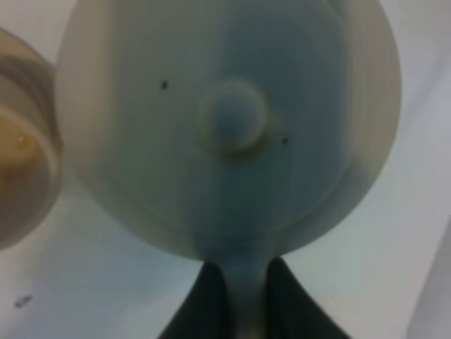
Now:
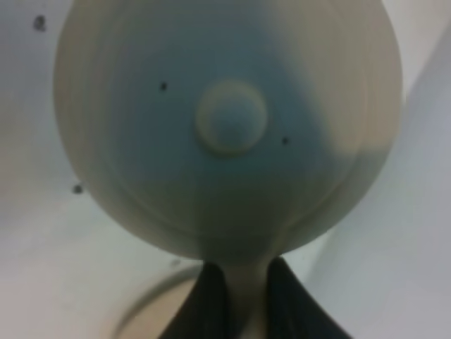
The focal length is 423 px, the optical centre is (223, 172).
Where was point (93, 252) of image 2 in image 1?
[177, 290]
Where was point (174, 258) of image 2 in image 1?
hidden
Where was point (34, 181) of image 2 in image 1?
[116, 221]
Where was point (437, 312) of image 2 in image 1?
out of view
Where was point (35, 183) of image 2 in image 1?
[117, 223]
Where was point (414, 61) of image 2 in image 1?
out of view
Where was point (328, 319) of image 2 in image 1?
on the gripper
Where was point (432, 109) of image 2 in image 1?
out of view
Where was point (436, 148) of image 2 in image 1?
out of view
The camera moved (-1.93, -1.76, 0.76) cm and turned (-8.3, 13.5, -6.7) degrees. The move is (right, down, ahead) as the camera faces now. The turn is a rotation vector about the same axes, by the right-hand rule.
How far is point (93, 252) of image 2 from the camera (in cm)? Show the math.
Same point in image 1: (177, 290)
Lens distortion: small
With the camera's turn undone = (177, 290) rotated by (8.3, -13.5, 6.7) degrees = (64, 219)
Parallax in y = 219 - 252 = -33 px
Pixels from centre = 219 - 172 = 47 px
Depth = (focal length * move down - pixels from centre * move ahead) / parallax = (423 * (-1.76) - 47 * 0.76) / (-33) = (-744.48 - 35.72) / (-33) = -780.2 / (-33) = 23.6 cm
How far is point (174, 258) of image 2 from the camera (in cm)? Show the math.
Same point in image 1: hidden, so can't triangulate
Depth ~ 28.8 cm
